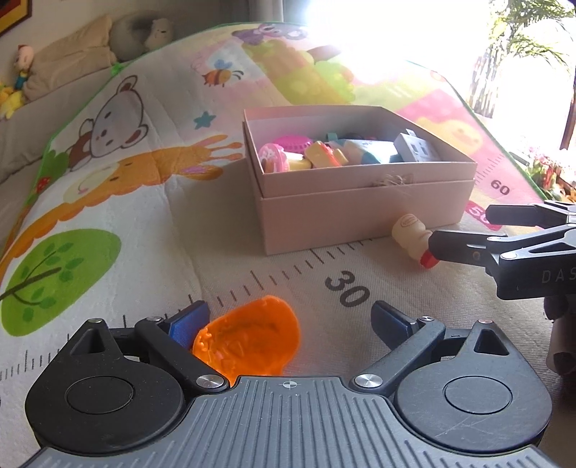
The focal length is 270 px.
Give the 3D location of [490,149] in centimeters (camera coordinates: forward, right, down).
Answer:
(34.3, 34.3, -14.8)

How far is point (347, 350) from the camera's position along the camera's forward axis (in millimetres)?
147

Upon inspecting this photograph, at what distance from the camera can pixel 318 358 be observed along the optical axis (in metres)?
0.144

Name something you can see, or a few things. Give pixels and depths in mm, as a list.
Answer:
- cartoon play mat (119, 187): 302 mm
- pink box (360, 213): 201 mm

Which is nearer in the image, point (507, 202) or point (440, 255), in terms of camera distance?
point (440, 255)

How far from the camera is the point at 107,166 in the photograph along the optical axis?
390mm

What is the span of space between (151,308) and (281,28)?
0.635 metres

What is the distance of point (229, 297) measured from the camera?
0.179 meters

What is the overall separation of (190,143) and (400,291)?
40.9cm

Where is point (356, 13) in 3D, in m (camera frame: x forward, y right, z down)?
(1.429, 0.503, -1.666)

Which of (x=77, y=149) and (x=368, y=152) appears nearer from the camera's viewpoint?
(x=368, y=152)

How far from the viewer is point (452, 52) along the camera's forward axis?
1249 millimetres

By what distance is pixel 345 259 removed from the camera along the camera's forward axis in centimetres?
20.6

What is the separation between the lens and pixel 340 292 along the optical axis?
0.595 ft

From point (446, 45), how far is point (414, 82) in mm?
1517

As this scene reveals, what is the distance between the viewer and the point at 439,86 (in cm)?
43.9

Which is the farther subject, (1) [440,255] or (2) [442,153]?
(2) [442,153]
